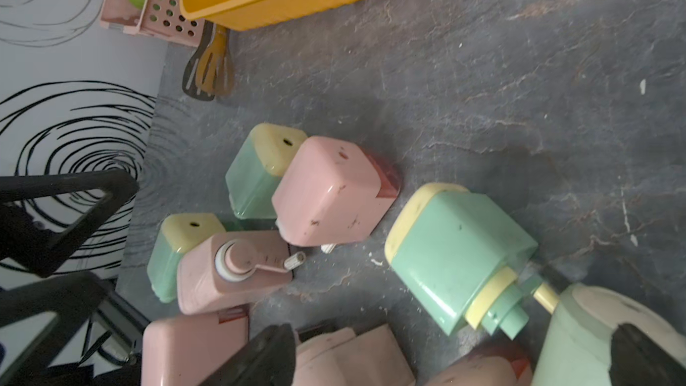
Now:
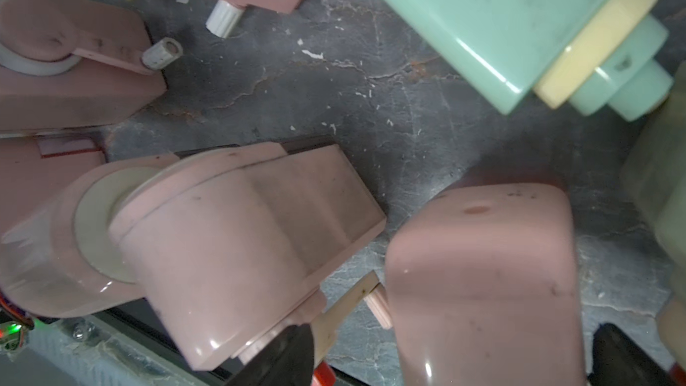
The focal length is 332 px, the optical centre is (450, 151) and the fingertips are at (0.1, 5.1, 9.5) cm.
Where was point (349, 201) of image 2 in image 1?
[390, 368]
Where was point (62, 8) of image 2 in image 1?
[253, 241]
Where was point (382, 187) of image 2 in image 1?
[414, 356]
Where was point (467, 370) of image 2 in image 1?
out of view
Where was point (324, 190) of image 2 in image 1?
[375, 360]
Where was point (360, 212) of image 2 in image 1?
[397, 376]
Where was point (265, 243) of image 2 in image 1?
out of view
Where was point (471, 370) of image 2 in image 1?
out of view
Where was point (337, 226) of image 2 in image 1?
out of view
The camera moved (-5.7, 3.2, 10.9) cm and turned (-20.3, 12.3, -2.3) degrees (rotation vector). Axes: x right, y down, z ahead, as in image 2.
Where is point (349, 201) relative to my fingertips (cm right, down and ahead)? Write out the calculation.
Match in image 1: (390, 368)
Lens distortion: small, but non-square pixels can throw off triangulation
Depth by eye ≈ 15.8 cm
Right of the camera ≈ -4.8 cm
Down from the camera ≈ 2.2 cm
From the fingertips = (right, down, depth) − fingertips = (-4.8, 2.2, 15.8) − (0.1, 5.1, 9.5) = (-4.9, -2.9, 6.3) cm
Between the fingers? no
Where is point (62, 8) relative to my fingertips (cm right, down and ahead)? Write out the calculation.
Match in image 1: (253, 241)
Lens distortion: small, but non-square pixels can throw off triangulation
Depth by eye ≈ 17.1 cm
Right of the camera ≈ -20.0 cm
Down from the camera ≈ -6.9 cm
From the fingertips = (right, down, depth) − fingertips = (-20.0, -6.9, 17.1) − (0.1, 5.1, 9.5) = (-20.1, -12.0, 7.6) cm
Between the fingers? no
